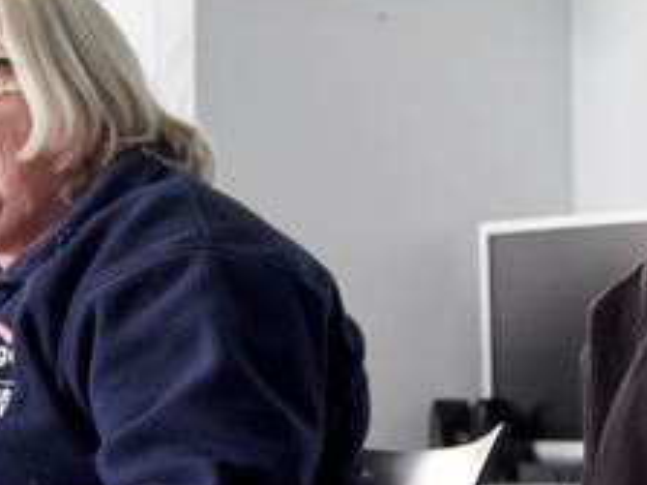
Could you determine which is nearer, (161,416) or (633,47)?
(161,416)

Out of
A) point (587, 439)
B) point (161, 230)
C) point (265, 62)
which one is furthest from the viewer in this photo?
point (265, 62)

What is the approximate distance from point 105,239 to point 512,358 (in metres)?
1.49

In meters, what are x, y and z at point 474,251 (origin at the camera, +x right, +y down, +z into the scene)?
(0.30, 0.02, 3.07)

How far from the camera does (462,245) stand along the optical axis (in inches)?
120

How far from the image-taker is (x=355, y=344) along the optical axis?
1.49m

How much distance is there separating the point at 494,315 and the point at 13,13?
1.44 m

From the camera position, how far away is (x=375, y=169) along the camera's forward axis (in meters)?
2.96

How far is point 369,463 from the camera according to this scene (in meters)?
1.54

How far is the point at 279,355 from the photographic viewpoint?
1.35 metres

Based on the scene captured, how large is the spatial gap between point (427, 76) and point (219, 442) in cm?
182

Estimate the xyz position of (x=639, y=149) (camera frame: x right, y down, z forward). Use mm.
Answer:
(606, -178, 2985)

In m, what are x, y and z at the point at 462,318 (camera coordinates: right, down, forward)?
(0.27, 0.15, 3.03)

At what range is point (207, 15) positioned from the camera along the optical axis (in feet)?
9.16

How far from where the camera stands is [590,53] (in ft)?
10.2

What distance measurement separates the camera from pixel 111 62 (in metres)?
1.64

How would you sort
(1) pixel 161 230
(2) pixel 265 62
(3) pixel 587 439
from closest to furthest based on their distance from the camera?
(3) pixel 587 439 → (1) pixel 161 230 → (2) pixel 265 62

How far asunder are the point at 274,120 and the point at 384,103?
0.24m

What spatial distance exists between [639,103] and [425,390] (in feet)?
2.25

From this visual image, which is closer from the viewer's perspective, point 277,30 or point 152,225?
point 152,225

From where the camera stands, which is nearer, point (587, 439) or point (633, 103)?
point (587, 439)

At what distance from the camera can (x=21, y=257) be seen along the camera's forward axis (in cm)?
155

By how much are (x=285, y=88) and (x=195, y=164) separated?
4.06ft
